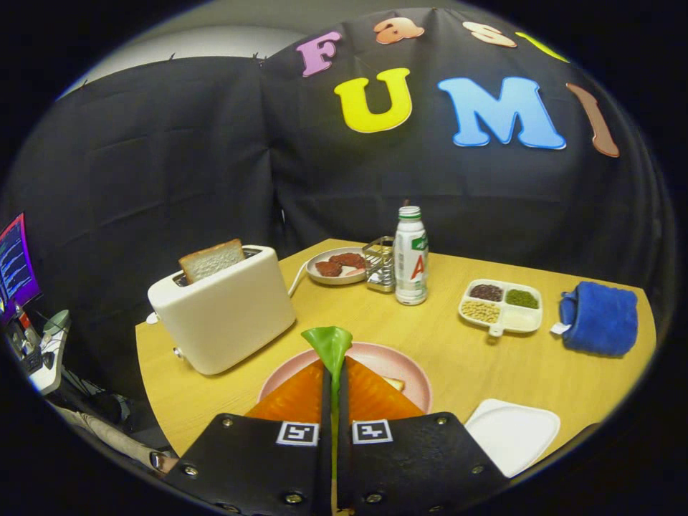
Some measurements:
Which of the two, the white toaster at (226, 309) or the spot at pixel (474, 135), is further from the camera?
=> The spot at pixel (474, 135).
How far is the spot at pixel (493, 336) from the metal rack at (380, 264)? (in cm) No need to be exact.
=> 28cm.
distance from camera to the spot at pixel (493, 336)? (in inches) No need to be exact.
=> 12in.
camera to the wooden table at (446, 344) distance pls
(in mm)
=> 312mm.
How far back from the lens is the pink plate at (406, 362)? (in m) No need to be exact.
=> 0.27m.
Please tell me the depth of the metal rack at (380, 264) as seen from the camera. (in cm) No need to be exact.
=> 49cm.
